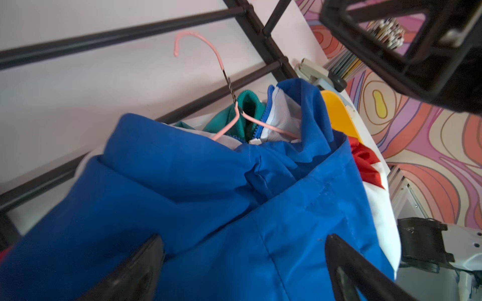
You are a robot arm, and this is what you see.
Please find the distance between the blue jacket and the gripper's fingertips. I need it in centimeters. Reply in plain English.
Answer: 4.1 cm from the fingertips.
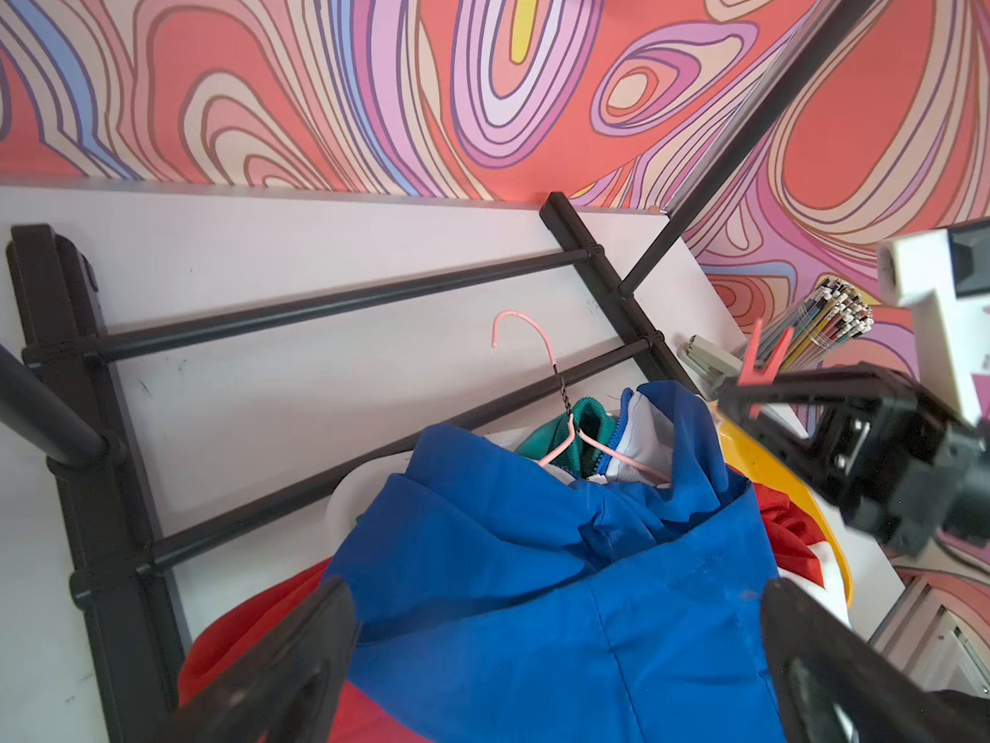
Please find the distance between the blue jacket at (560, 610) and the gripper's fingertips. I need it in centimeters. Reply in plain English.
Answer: 12.2 cm from the fingertips.
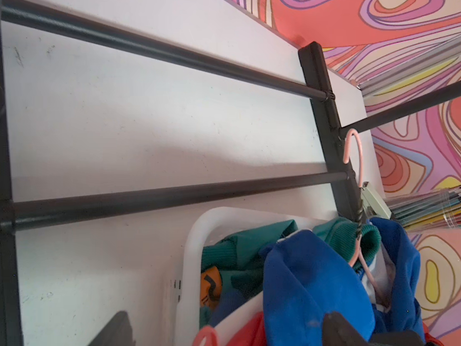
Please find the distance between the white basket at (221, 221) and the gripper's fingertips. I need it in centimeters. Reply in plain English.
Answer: 12.0 cm from the fingertips.
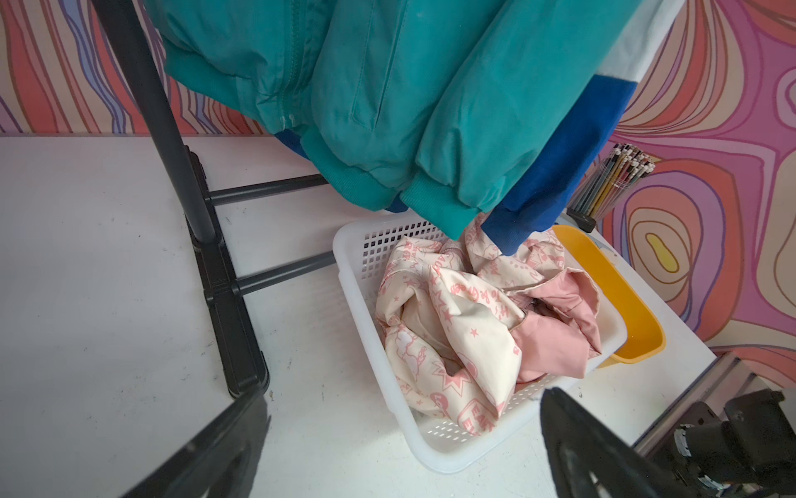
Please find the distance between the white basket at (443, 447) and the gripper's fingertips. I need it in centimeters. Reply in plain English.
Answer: 18.4 cm from the fingertips.
